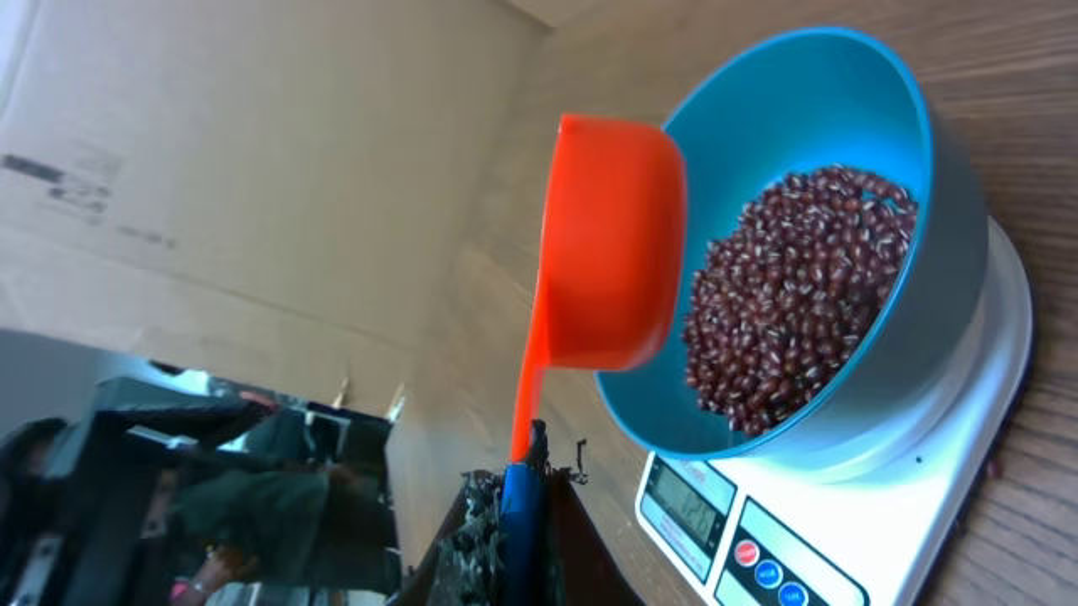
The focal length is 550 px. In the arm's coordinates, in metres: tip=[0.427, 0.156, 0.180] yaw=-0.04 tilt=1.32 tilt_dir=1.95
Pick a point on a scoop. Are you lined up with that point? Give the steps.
Scoop: at (612, 246)
Spot straight below the gripper: below the picture
Gap right in the picture ≈ 0.020 m
Gap up in the picture ≈ 0.048 m
Picture right, in the arm's axes = (cos(yaw), sin(yaw)) = (cos(-0.04), sin(-0.04)) = (0.999, -0.040)
Picture up, in the arm's axes = (-sin(yaw), cos(yaw)) = (0.040, 0.999)
Move = gap right × picture right + gap up × picture up = 0.020 × (0.999, -0.040) + 0.048 × (0.040, 0.999) = (0.022, 0.047) m
New position = tip + move = (0.427, 0.156) + (0.022, 0.047) = (0.449, 0.203) m
Length of the move = √(0.022² + 0.047²) = 0.052 m
Lined up (within 0.02 m)? 0.052 ≥ 0.02, so no
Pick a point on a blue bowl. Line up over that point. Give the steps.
Blue bowl: at (814, 103)
Spot straight below the gripper: below the picture
Gap right in the picture ≈ 0.033 m
Gap up in the picture ≈ 0.176 m
Picture right, in the arm's axes = (cos(yaw), sin(yaw)) = (cos(-0.04), sin(-0.04)) = (0.999, -0.040)
Picture up, in the arm's axes = (-sin(yaw), cos(yaw)) = (0.040, 0.999)
Move = gap right × picture right + gap up × picture up = 0.033 × (0.999, -0.040) + 0.176 × (0.040, 0.999) = (0.040, 0.175) m
New position = tip + move = (0.427, 0.156) + (0.040, 0.175) = (0.467, 0.331) m
Length of the move = √(0.040² + 0.175²) = 0.180 m
Lined up before moving (within 0.02 m)? 0.180 ≥ 0.02, so no
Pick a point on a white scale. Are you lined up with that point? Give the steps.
White scale: at (817, 529)
Spot straight below the gripper: below the picture
Gap right in the picture ≈ -0.055 m
Gap up in the picture ≈ 0.034 m
Picture right, in the arm's axes = (cos(yaw), sin(yaw)) = (cos(-0.04), sin(-0.04)) = (0.999, -0.040)
Picture up, in the arm's axes = (-sin(yaw), cos(yaw)) = (0.040, 0.999)
Move = gap right × picture right + gap up × picture up = -0.055 × (0.999, -0.040) + 0.034 × (0.040, 0.999) = (-0.054, 0.036) m
New position = tip + move = (0.427, 0.156) + (-0.054, 0.036) = (0.373, 0.192) m
Length of the move = √((-0.054)² + 0.036²) = 0.065 m
Lined up (within 0.02 m)? 0.065 ≥ 0.02, so no
